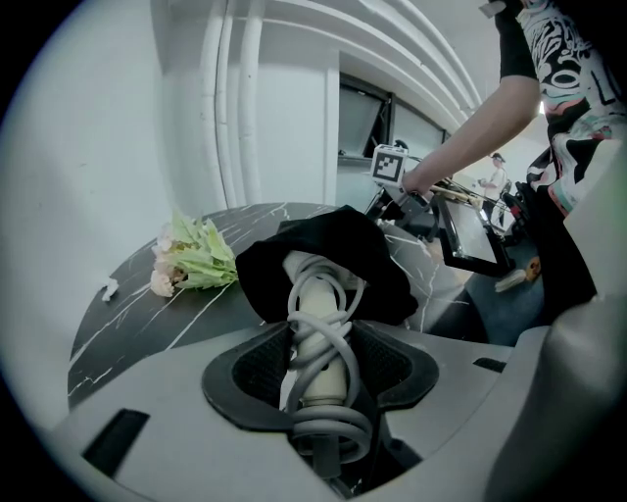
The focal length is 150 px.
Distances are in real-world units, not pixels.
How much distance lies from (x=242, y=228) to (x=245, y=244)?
9.3 centimetres

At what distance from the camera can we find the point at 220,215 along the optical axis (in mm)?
477

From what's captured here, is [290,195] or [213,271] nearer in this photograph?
[213,271]

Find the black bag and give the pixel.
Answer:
[346,250]

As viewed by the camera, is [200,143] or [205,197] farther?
[205,197]

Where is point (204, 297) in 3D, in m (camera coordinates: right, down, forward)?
(-0.167, 0.070, 0.186)

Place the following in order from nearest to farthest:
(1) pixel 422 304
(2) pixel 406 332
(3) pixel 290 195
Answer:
(2) pixel 406 332 < (1) pixel 422 304 < (3) pixel 290 195

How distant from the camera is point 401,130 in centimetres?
139.8

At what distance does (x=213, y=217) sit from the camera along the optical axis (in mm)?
465

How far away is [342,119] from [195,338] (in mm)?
1945

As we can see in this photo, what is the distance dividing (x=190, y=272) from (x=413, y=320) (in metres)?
0.32

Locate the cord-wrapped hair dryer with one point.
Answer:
[315,314]

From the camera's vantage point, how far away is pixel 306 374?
67 mm

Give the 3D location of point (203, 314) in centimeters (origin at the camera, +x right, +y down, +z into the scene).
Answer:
(-15.2, 8.6, 16.4)

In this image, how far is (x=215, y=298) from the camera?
187 mm

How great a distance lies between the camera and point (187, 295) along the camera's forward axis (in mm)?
185

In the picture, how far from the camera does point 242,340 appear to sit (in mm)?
61

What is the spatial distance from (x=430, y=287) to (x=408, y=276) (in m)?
0.04

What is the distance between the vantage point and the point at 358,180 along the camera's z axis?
5.200 ft
